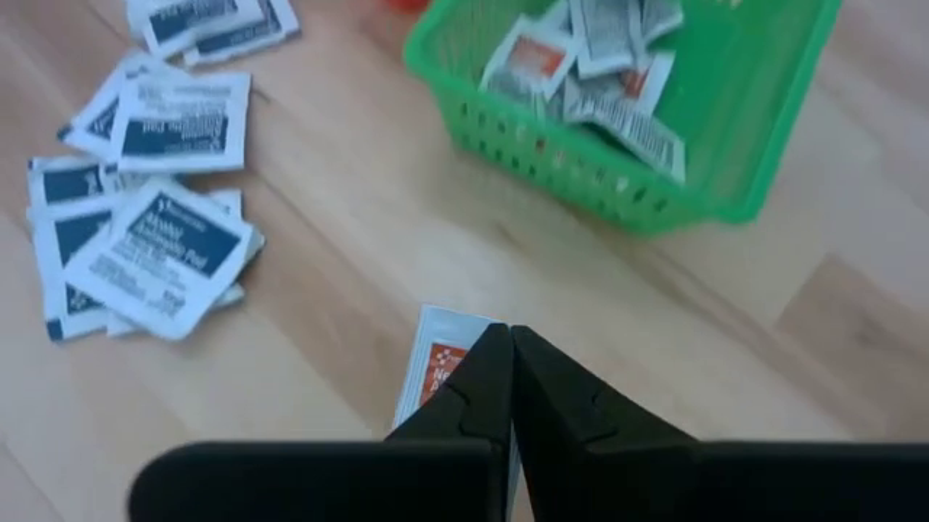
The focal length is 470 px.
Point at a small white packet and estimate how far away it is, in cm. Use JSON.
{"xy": [537, 51], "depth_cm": 19.2}
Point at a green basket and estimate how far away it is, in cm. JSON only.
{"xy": [749, 42], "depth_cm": 19.9}
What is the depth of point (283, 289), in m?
0.175
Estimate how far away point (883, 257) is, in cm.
18.8
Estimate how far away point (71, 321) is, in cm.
16.3
